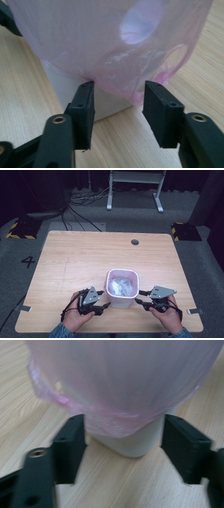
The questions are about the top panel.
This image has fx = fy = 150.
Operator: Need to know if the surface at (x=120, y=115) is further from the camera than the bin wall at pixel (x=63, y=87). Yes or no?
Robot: yes
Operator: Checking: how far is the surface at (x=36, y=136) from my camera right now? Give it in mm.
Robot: Maybe 156 millimeters.
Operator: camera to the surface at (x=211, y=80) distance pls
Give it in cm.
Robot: Depth: 22.8 centimeters.
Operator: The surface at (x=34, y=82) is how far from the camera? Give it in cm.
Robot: The surface at (x=34, y=82) sits about 19.9 centimeters away.
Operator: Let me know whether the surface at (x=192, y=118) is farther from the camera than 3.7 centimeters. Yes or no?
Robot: yes
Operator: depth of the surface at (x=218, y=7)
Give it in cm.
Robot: 38.5 centimeters, roughly.
